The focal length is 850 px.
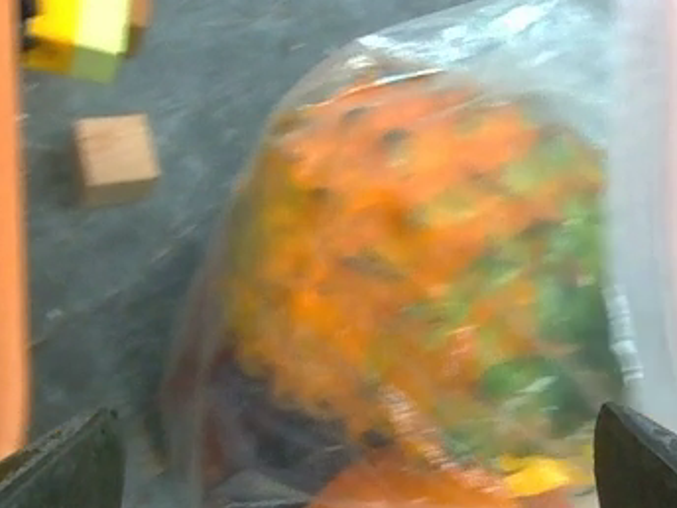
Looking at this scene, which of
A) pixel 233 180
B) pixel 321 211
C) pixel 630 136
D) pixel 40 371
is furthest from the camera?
pixel 233 180

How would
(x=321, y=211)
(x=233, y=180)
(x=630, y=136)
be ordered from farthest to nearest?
(x=233, y=180) > (x=321, y=211) > (x=630, y=136)

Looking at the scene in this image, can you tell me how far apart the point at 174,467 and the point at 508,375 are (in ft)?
0.70

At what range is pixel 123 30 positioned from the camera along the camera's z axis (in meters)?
0.38

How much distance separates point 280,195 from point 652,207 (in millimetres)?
94

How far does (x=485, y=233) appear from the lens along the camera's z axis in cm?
19.7

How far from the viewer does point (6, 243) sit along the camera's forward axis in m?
0.20

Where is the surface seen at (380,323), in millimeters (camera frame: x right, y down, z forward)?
(10, 17, 206)

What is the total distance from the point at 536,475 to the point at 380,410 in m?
0.04

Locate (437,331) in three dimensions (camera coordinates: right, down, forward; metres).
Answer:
(0.023, 0.018, 0.198)

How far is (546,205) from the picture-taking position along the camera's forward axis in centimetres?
19.6

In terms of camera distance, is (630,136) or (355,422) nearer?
(630,136)

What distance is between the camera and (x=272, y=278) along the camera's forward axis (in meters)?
0.23

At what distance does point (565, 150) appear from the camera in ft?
0.66

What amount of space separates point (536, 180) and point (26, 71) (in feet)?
0.90

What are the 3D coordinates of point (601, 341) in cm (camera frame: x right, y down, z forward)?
(5.9, 2.0, 18.6)

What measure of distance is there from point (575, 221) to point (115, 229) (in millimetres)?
249

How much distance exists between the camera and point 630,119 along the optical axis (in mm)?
191

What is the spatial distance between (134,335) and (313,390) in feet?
0.58

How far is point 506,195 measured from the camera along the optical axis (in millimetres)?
200

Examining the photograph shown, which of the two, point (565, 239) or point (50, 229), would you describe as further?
point (50, 229)

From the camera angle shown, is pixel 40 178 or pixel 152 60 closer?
pixel 40 178

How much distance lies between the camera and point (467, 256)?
0.20 m
